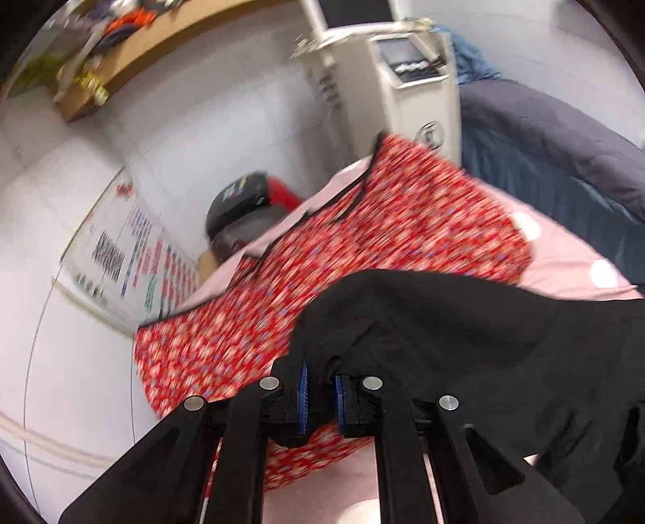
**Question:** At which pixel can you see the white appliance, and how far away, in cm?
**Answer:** (419,88), 54.9cm

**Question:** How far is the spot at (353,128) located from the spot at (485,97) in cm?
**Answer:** About 70.8cm apart.

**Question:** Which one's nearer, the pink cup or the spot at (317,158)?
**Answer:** I'd need a view that shows the pink cup, and this one doesn't.

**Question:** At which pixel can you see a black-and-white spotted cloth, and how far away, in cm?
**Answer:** I can't spot any black-and-white spotted cloth.

